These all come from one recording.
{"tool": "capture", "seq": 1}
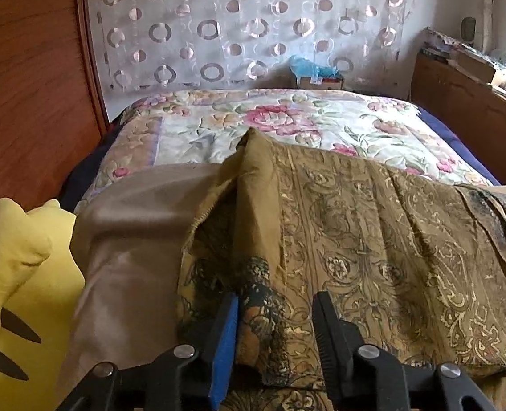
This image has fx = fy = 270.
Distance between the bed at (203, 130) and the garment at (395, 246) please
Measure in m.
0.795

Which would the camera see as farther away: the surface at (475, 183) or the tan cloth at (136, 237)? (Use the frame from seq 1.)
surface at (475, 183)

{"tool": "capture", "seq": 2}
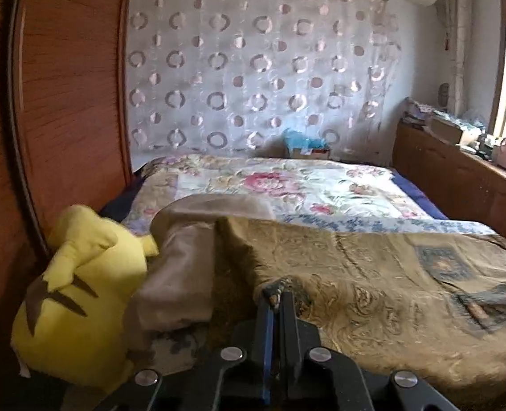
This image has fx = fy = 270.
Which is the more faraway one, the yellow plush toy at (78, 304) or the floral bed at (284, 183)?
floral bed

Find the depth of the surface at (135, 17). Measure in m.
1.585

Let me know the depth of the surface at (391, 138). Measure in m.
2.200

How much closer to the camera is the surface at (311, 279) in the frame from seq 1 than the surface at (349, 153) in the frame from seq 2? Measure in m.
2.087

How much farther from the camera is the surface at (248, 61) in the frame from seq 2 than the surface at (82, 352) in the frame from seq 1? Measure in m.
1.741

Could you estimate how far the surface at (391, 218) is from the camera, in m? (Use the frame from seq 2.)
0.468

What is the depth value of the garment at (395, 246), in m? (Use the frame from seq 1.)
0.165

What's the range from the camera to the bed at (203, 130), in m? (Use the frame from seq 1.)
0.867

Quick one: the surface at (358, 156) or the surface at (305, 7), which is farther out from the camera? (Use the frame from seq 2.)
surface at (358, 156)

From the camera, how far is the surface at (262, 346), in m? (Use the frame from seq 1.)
0.103

